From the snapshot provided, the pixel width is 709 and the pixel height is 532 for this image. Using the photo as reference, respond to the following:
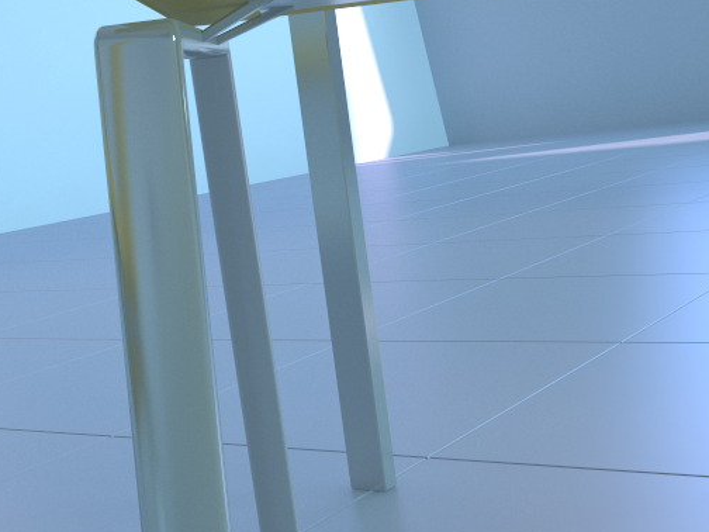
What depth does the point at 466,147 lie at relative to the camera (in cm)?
573

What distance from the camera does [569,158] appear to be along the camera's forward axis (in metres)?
4.11

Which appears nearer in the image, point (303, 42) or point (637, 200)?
point (303, 42)

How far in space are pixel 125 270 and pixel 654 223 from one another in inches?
76.7

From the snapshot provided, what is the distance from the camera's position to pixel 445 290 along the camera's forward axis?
69.7 inches

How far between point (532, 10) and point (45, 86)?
8.03 feet

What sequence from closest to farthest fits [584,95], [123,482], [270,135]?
1. [123,482]
2. [270,135]
3. [584,95]

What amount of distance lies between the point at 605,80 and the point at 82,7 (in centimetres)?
241

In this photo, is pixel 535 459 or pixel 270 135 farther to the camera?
pixel 270 135

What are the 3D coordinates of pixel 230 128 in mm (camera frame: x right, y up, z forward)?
(-73, 80, 730)

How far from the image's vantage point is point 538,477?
2.94ft

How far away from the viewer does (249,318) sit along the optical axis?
2.48ft

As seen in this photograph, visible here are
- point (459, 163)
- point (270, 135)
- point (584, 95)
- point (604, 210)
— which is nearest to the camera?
point (604, 210)

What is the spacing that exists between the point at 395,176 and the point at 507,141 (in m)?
1.57

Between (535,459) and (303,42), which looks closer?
(303,42)

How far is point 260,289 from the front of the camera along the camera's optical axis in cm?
75

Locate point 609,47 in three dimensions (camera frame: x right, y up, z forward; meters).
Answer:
(1.14, 0.98, 5.52)

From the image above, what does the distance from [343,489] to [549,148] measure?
13.1 ft

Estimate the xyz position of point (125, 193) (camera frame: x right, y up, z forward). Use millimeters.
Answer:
(-63, 20, 348)

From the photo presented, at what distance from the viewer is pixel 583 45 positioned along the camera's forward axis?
18.3ft

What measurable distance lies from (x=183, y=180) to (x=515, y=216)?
2289mm

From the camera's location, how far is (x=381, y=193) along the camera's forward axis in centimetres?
366

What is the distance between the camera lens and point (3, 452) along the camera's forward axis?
3.88 ft
